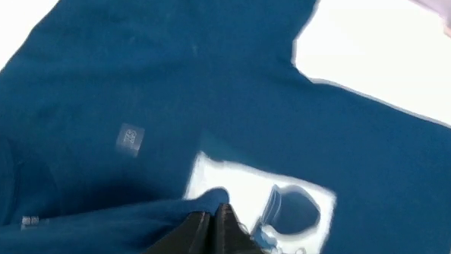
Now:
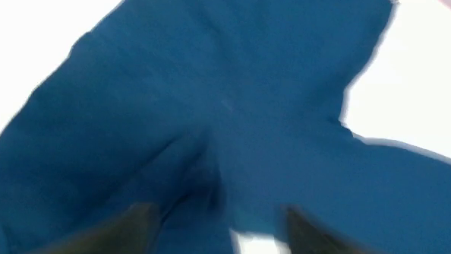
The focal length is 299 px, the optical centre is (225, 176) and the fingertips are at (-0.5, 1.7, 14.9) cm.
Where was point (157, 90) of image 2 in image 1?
[134, 31]
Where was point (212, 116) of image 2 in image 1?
[182, 55]
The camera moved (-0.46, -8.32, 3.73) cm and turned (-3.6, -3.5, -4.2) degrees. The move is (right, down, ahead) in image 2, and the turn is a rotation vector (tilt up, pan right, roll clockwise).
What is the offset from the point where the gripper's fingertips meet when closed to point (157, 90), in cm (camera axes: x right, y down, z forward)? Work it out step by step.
Match in image 1: (134, 31)
Lens distortion: small
With the camera's turn undone = (134, 31) rotated by (3.6, 3.5, 4.2) degrees = (163, 4)
Disparity in y = 4 - 90 = -86 px
Pixels from centre = 4 - 176 = -172 px
Depth = (focal length * move down - pixels from centre * move ahead) / disparity = (299 * (-8.32) - (-172) * 3.73) / (-86) = (-2487.68 - (-641.56)) / (-86) = -1846.12 / (-86) = 21.5 cm
Right of the camera = (x - centre x) * depth / focal length = (157 - 225) * 21.5 / 299 = -4.9 cm
Down from the camera = (y - centre y) * depth / focal length = (90 - 176) * 21.5 / 299 = -6.2 cm
From the fingertips = (right, down, depth) - fingertips = (-4.9, -6.2, 21.5) - (-0.5, 1.7, 14.9) = (-4.4, -7.9, 6.6) cm
Between the fingers? no
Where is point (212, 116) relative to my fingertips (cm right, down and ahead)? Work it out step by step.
Match in image 1: (182, 55)
Lens distortion: small
With the camera's turn undone = (182, 55) rotated by (3.6, 3.5, 4.2) degrees = (209, 31)
Disparity in y = 31 - 116 = -85 px
Pixels from centre = 31 - 176 = -145 px
Depth = (focal length * move down - pixels from centre * move ahead) / disparity = (299 * (-8.32) - (-145) * 3.73) / (-85) = (-2487.68 - (-540.85)) / (-85) = -1946.83 / (-85) = 22.9 cm
Right of the camera = (x - centre x) * depth / focal length = (212 - 225) * 22.9 / 299 = -1.0 cm
Down from the camera = (y - centre y) * depth / focal length = (116 - 176) * 22.9 / 299 = -4.6 cm
From the fingertips = (right, down, depth) - fingertips = (-1.0, -4.6, 22.9) - (-0.5, 1.7, 14.9) = (-0.5, -6.3, 8.0) cm
Between the fingers? no
